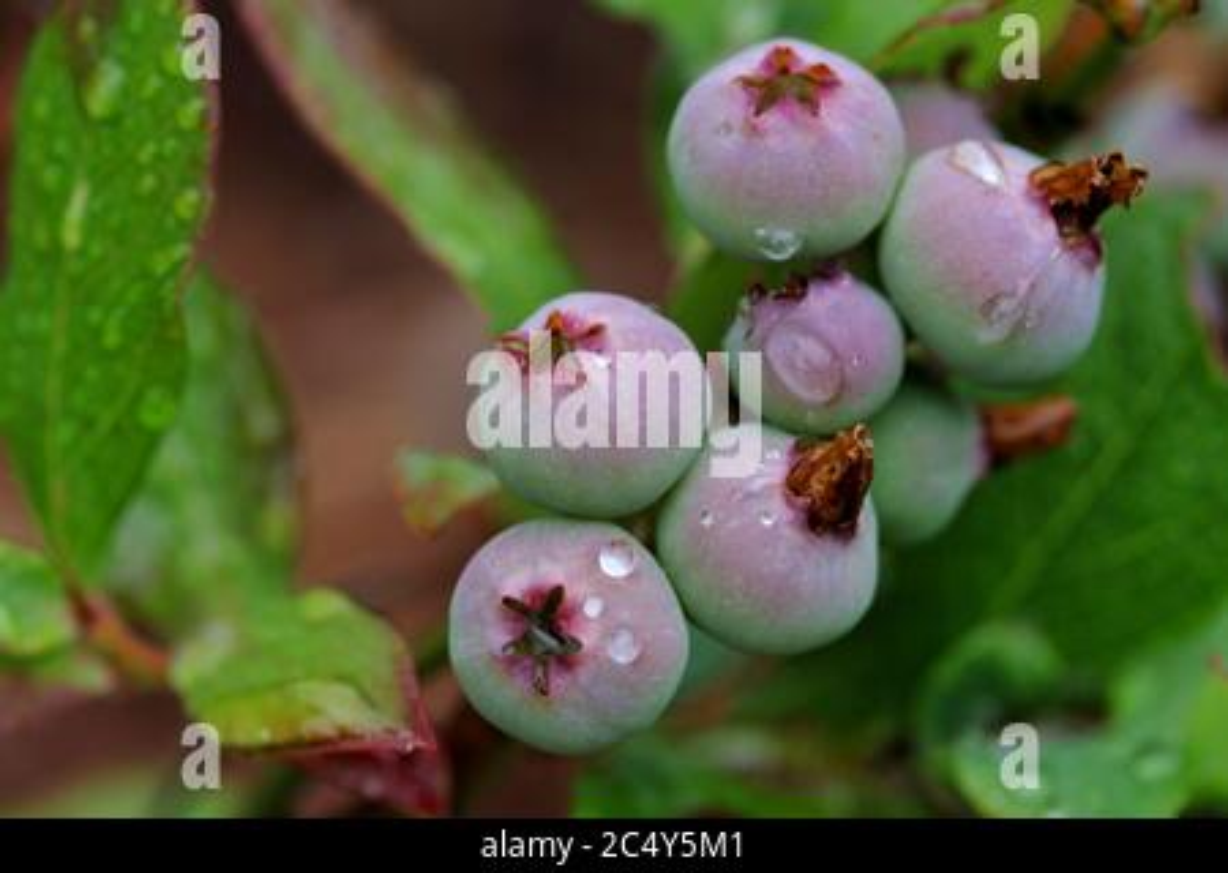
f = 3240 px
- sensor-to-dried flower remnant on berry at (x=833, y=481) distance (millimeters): 130
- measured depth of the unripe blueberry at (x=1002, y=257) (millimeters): 134
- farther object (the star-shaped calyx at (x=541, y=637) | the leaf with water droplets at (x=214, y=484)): leaf with water droplets
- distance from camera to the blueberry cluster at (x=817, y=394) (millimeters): 136
